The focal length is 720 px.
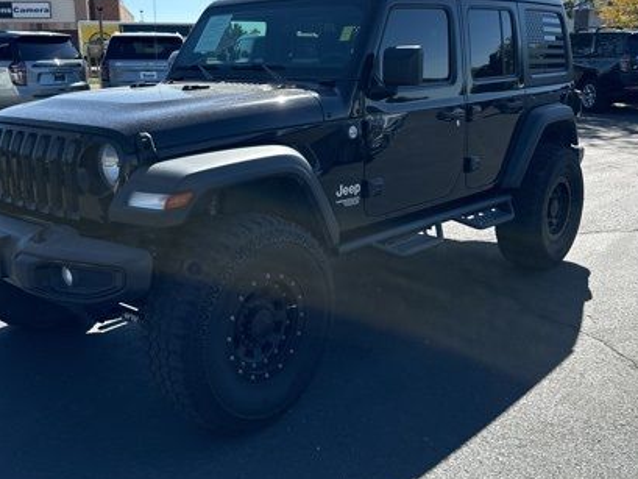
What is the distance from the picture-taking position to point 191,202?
2833mm

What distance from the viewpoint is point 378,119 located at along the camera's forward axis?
3848 millimetres

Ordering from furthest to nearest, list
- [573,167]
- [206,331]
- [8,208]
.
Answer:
[573,167] > [8,208] > [206,331]

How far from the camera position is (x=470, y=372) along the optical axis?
3.88 meters

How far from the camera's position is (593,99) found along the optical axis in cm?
1631

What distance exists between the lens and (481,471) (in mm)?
3012

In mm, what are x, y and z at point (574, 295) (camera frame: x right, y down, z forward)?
(1753, 381, 5090)

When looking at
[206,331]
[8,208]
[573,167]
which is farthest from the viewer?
[573,167]

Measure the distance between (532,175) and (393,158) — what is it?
172 centimetres

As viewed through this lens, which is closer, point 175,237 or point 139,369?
point 175,237

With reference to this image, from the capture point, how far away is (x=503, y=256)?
233 inches

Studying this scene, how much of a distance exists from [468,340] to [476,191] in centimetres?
114

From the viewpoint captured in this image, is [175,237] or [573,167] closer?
[175,237]

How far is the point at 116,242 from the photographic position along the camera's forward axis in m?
3.05

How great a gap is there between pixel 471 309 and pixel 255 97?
2165mm

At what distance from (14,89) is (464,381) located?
10785 millimetres

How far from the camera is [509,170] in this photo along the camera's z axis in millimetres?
5138

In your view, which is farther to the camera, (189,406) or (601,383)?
(601,383)

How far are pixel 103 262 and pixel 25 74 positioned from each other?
412 inches

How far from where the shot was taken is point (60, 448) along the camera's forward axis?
122 inches

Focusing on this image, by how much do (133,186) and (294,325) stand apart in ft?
3.37

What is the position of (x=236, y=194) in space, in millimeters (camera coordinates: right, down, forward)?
(-382, -209, 3317)

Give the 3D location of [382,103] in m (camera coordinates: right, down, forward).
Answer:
(0.34, -0.73, 3.88)
